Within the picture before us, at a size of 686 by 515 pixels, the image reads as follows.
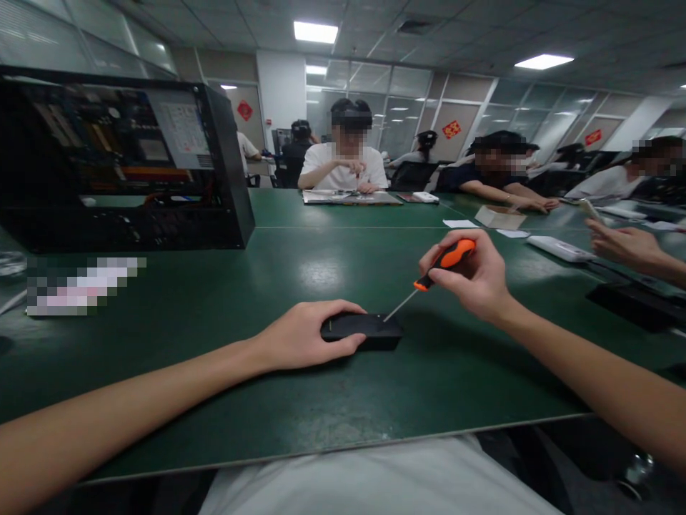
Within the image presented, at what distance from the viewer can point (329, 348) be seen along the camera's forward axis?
238mm

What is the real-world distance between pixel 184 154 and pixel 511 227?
94.8cm

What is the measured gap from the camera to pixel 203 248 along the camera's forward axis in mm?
512

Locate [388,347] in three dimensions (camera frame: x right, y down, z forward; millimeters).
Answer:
(60, 158, 294)

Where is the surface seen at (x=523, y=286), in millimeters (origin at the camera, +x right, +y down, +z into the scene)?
(394, 83, 492)

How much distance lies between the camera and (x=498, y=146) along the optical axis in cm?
120.5

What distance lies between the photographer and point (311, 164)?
1.113 metres

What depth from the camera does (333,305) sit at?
27.3cm

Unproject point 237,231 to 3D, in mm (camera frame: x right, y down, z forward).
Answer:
(-236, -77, 495)

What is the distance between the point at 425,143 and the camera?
7.527 ft

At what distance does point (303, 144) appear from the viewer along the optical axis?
2.238 m

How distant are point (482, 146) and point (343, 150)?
79.8 cm

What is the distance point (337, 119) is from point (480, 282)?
119.4cm

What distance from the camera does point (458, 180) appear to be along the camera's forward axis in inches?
54.00

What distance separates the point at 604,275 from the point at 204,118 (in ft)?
2.978

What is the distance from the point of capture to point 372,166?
1283 mm
